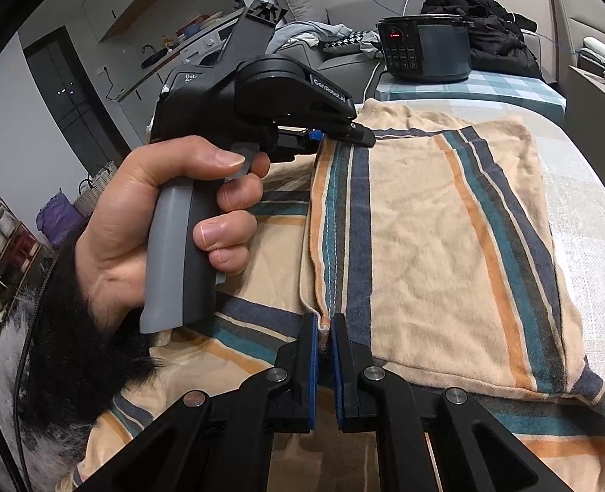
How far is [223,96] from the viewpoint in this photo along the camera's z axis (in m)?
0.134

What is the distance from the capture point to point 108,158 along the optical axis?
2.221 meters

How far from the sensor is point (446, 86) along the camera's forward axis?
1.897 ft

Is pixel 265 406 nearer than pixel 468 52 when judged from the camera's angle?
Yes

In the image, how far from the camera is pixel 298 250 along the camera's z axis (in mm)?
191

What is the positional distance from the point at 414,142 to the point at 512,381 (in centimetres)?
22.8

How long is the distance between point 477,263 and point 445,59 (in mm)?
741

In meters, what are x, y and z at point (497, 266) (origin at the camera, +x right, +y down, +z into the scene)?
(0.114, 0.011, 0.124)

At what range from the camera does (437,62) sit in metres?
0.544

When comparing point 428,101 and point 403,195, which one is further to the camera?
point 428,101

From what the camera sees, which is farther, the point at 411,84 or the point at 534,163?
the point at 411,84

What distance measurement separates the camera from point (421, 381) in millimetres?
105

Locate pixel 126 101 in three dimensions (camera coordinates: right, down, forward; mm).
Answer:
(-1974, -1608, 2119)

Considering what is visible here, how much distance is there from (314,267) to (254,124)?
0.341 ft

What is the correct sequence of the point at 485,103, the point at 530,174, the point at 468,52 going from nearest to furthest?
the point at 530,174 < the point at 485,103 < the point at 468,52

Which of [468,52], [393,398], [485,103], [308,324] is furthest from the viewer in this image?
[468,52]

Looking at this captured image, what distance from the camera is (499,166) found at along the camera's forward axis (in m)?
0.173

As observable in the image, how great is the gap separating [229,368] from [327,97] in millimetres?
180

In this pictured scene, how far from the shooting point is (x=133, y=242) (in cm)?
13.8

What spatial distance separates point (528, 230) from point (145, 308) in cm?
24.9

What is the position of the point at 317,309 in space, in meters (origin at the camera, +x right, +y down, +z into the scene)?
(0.008, 0.037, 0.151)

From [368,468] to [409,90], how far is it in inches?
31.53

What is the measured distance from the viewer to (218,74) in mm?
129
